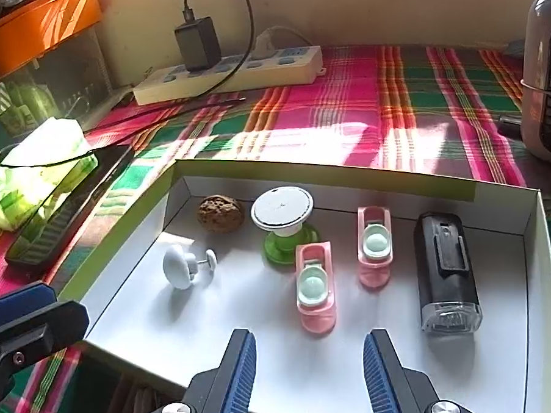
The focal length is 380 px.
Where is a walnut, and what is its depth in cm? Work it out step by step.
Location: (221, 212)
Edges: (220, 195), (220, 233)
Size in the image = 233 - 195 = 38 px
True size ~ 2.4 cm
Depth = focal length * true size / size in the image = 380 * 2.4 / 38 = 24.0 cm
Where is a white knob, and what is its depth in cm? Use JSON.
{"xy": [182, 266], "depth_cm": 20.1}
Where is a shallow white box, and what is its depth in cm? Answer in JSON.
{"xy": [544, 288], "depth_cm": 14.6}
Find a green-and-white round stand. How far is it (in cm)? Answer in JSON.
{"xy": [283, 218], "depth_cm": 19.5}
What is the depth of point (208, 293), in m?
0.209
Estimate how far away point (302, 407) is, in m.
0.156
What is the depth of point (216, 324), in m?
0.193
